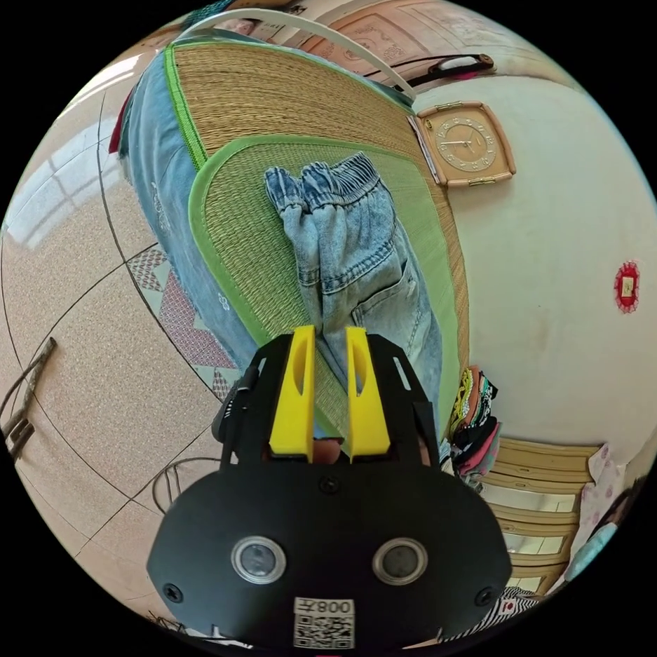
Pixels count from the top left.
- Tell me how far into the scene the surface at x=497, y=387 sits, measured from the camera.
Options: 2070mm | 1013mm | 495mm | 4232mm
- 1013mm
- what is distance of the surface at x=233, y=378 to the camera
Options: 674mm | 334mm
- 674mm
- How far is the surface at x=469, y=264 from the surface at x=292, y=239?
Options: 481mm | 1009mm
- 1009mm
- Depth order question: does the surface at x=292, y=239 come after the surface at x=345, y=310 going away from the camera?
Options: Yes | No
- No
